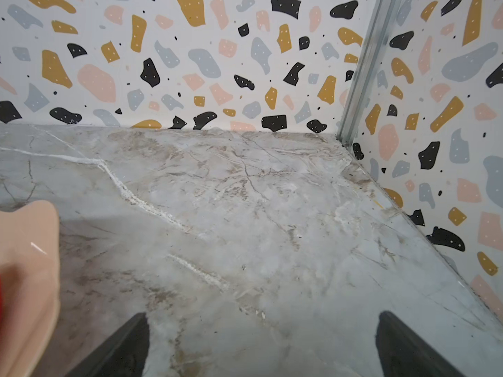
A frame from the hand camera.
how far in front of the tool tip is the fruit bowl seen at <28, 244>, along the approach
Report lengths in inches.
2.8
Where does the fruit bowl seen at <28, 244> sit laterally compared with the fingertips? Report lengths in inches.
left: 6.5
